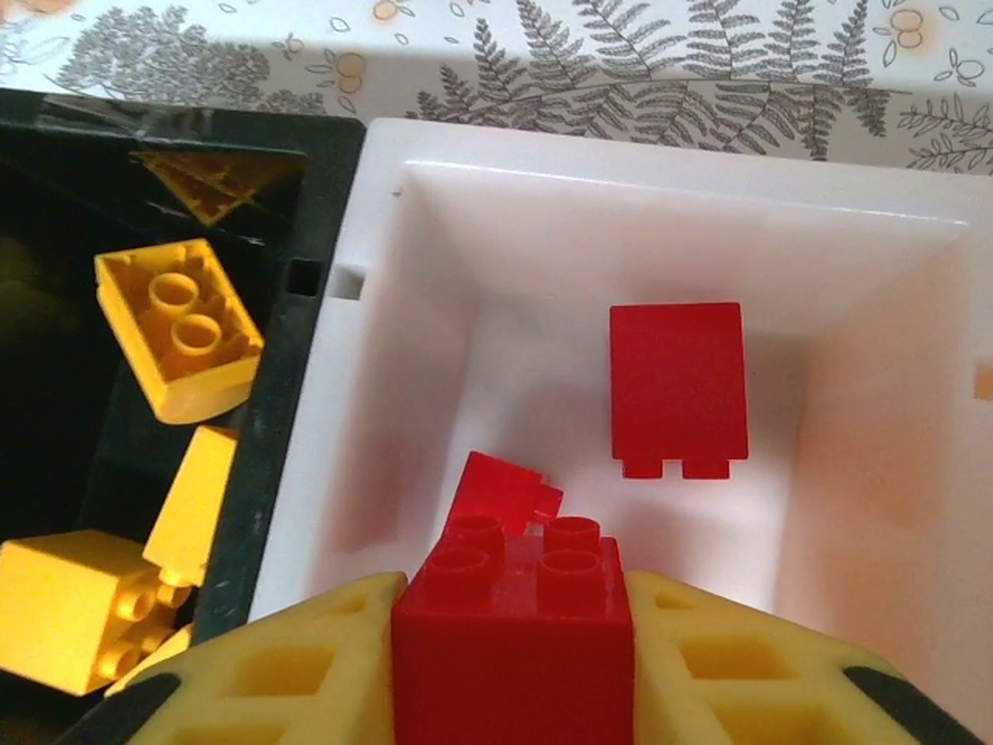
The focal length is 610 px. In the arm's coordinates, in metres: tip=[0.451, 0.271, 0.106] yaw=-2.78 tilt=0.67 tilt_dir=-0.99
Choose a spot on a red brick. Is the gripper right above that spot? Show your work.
Red brick: at (512, 623)
Spot straight below the gripper: (508, 603)
Error right in the image ≈ 0.004 m
Error up in the image ≈ 0.001 m
Image right, in the arm's axes = (cos(yaw), sin(yaw)) = (cos(-2.78), sin(-2.78)) = (-0.935, -0.354)
Image up, in the arm's axes = (-sin(yaw), cos(yaw)) = (0.354, -0.935)
Move = error right × image right + error up × image up = 0.004 × (-0.935, -0.354) + 0.001 × (0.354, -0.935) = (-0.003, -0.002) m
New position = tip + move = (0.451, 0.271) + (-0.003, -0.002) = (0.448, 0.269) m
Length of the move = √((-0.003)² + (-0.002)²) = 0.004 m
Lined up (within 0.02 m)? 0.004 < 0.02, so yes
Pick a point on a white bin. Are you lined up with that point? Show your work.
White bin: at (652, 193)
Spot straight below the gripper: (508, 603)
Error right in the image ≈ 0.027 m
Error up in the image ≈ 0.070 m
Image right, in the arm's axes = (cos(yaw), sin(yaw)) = (cos(-2.78), sin(-2.78)) = (-0.935, -0.354)
Image up, in the arm's axes = (-sin(yaw), cos(yaw)) = (0.354, -0.935)
Move = error right × image right + error up × image up = 0.027 × (-0.935, -0.354) + 0.070 × (0.354, -0.935) = (0.000, -0.075) m
New position = tip + move = (0.451, 0.271) + (0.000, -0.075) = (0.451, 0.196) m
Length of the move = √(0.000² + (-0.075)²) = 0.075 m
Lined up (within 0.02 m)? 0.075 ≥ 0.02, so no
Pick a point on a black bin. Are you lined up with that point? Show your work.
Black bin: at (269, 396)
Spot straight below the gripper: (508, 603)
Error right in the image ≈ -0.046 m
Error up in the image ≈ 0.036 m
Image right, in the arm's axes = (cos(yaw), sin(yaw)) = (cos(-2.78), sin(-2.78)) = (-0.935, -0.354)
Image up, in the arm's axes = (-sin(yaw), cos(yaw)) = (0.354, -0.935)
Move = error right × image right + error up × image up = -0.046 × (-0.935, -0.354) + 0.036 × (0.354, -0.935) = (0.056, -0.017) m
New position = tip + move = (0.451, 0.271) + (0.056, -0.017) = (0.507, 0.254) m
Length of the move = √(0.056² + (-0.017)²) = 0.059 m
Lined up (within 0.02 m)? 0.059 ≥ 0.02, so no
